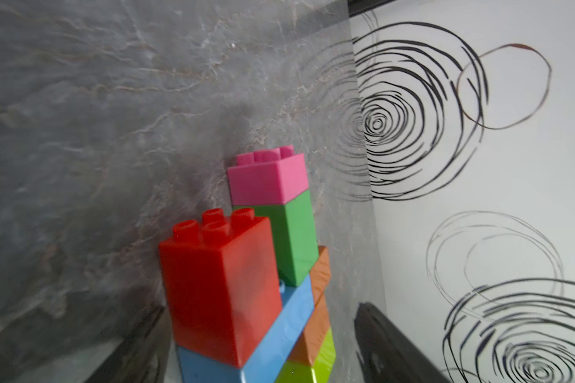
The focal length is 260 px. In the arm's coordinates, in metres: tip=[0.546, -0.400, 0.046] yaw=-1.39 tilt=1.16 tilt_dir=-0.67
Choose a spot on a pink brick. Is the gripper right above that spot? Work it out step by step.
Pink brick: pixel (269, 174)
Spot straight below the gripper: (261, 312)
Error right in the image ≈ 0.014 m
Error up in the image ≈ 0.050 m
Image right, in the arm's axes = (cos(yaw), sin(yaw)) = (cos(-1.39), sin(-1.39)) = (0.180, -0.984)
Image up, in the arm's axes = (-sin(yaw), cos(yaw)) = (0.984, 0.180)
Move = error right · image right + error up · image up = 0.014 · (0.180, -0.984) + 0.050 · (0.984, 0.180) = (0.052, -0.005) m
New position = tip + move = (0.546, -0.400) + (0.052, -0.005) = (0.598, -0.405) m
Distance to move = √(0.052² + (-0.005)²) = 0.052 m
Lined up (within 0.02 m)? 0.052 ≥ 0.02, so no
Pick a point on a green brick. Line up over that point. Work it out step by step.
Green brick: pixel (292, 220)
Spot straight below the gripper: (261, 312)
Error right in the image ≈ 0.026 m
Error up in the image ≈ 0.030 m
Image right, in the arm's axes = (cos(yaw), sin(yaw)) = (cos(-1.39), sin(-1.39)) = (0.180, -0.984)
Image up, in the arm's axes = (-sin(yaw), cos(yaw)) = (0.984, 0.180)
Move = error right · image right + error up · image up = 0.026 · (0.180, -0.984) + 0.030 · (0.984, 0.180) = (0.034, -0.020) m
New position = tip + move = (0.546, -0.400) + (0.034, -0.020) = (0.580, -0.420) m
Distance to move = √(0.034² + (-0.020)²) = 0.039 m
Lined up already (within 0.02 m)? 0.039 ≥ 0.02, so no
